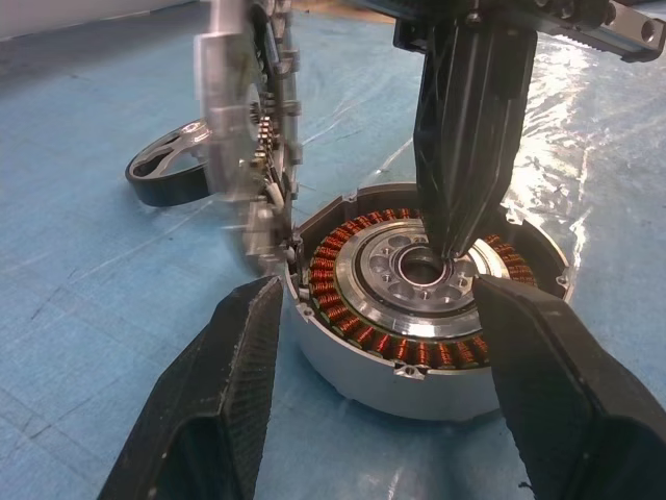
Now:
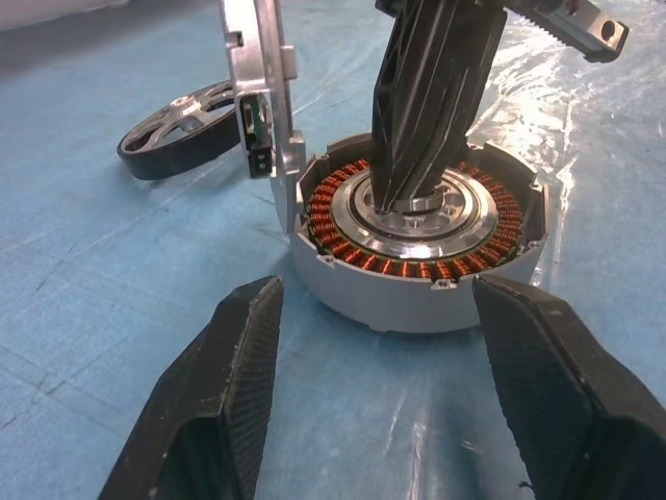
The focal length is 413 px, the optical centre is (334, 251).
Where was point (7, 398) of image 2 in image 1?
out of view
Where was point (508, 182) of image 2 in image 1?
[517, 241]
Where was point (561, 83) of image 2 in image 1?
[577, 127]
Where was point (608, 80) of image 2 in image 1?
[625, 127]
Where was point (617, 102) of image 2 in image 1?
[634, 151]
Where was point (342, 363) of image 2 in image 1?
[340, 424]
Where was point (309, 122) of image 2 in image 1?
[321, 152]
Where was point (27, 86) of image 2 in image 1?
[43, 95]
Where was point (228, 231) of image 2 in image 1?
[231, 267]
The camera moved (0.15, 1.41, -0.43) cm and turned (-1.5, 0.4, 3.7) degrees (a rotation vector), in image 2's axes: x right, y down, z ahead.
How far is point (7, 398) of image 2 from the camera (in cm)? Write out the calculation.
In image 1: out of view, so can't triangulate
Estimated depth ≈ 13.1 cm
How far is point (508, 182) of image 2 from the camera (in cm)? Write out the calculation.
In image 1: (517, 241)
Lens distortion: small
With the camera's turn undone = (517, 241) rotated by (1.5, -0.4, -3.7) degrees = (512, 219)
Parallax in y = 219 - 182 = 37 px
Pixels from centre = 219 - 251 = -32 px
Depth = (focal length · move down - pixels from centre · move ahead) / parallax = (413 · 1.41 - (-32) · (-0.43)) / 37 = (582.33 - 13.76) / 37 = 568.57 / 37 = 15.4 cm
